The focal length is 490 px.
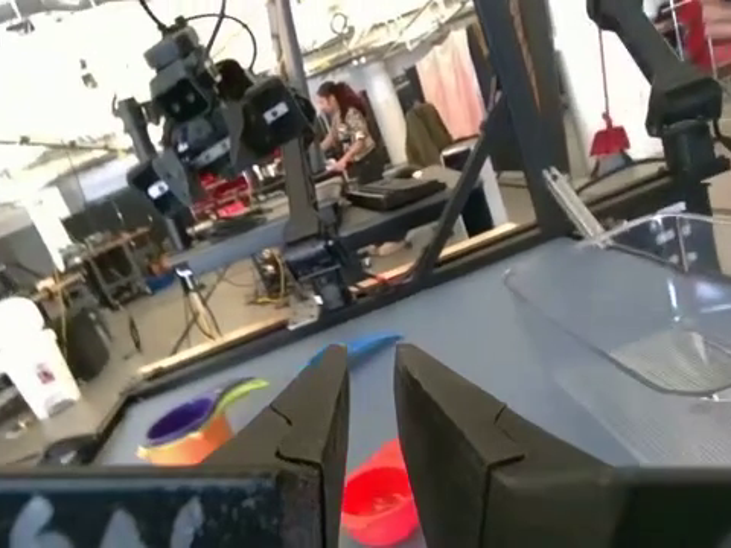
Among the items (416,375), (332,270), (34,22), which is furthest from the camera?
(34,22)

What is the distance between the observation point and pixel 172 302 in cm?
508.9

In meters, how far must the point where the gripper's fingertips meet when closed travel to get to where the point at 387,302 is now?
0.661

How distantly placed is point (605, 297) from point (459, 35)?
14.754ft

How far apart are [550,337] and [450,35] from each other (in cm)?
453.8

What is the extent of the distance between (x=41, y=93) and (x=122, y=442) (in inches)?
187.44

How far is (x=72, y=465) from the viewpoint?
0.598 meters

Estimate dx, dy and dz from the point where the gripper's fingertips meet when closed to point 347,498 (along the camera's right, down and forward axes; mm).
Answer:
(-14, 137, 233)

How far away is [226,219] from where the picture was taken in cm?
133.7

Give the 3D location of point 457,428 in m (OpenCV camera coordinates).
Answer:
(0.012, 0.021, 0.069)

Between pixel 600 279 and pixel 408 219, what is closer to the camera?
pixel 600 279

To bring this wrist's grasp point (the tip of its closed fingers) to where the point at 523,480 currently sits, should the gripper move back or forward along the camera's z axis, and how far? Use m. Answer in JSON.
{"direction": "back", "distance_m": 0.056}

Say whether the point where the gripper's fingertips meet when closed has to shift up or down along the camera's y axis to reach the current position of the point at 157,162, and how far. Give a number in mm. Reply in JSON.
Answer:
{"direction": "up", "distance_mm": 132}

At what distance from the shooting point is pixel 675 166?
2.618ft

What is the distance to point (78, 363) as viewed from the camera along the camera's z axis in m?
4.020

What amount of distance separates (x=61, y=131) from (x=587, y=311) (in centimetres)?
502.8

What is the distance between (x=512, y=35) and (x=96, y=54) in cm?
467.9

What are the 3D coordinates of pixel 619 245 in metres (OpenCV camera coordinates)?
(0.316, -0.035, 0.643)

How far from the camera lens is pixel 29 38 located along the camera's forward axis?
13.313 ft

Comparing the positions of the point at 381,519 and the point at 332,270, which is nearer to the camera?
the point at 381,519

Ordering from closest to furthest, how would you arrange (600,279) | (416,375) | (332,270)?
(416,375)
(600,279)
(332,270)

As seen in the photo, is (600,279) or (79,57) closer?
(600,279)

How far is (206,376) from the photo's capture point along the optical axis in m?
0.755

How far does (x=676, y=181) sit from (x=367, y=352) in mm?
547

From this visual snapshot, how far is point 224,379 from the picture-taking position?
72.0 centimetres

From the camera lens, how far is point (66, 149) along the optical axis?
4.368m

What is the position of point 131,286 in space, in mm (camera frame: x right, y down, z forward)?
(-2337, 129, 4752)
